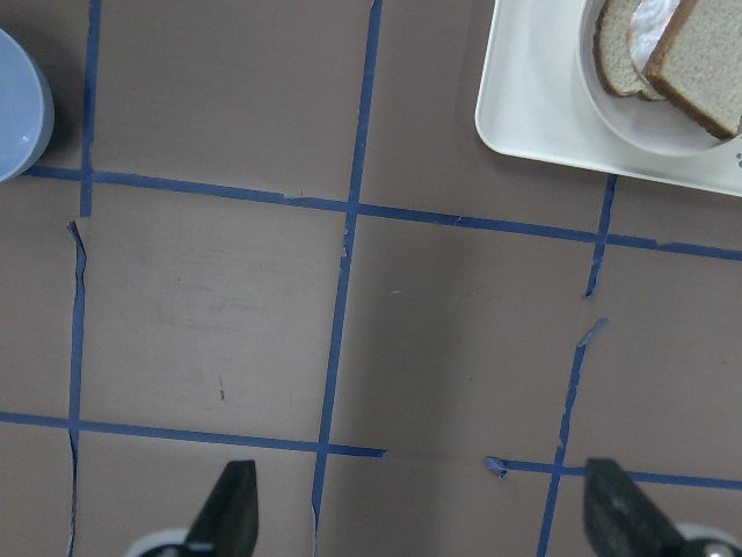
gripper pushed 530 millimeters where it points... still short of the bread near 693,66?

no

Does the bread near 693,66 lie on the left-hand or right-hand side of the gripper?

right

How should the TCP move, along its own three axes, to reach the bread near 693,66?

251 millimeters to the right, 202 millimeters up, 312 millimeters forward

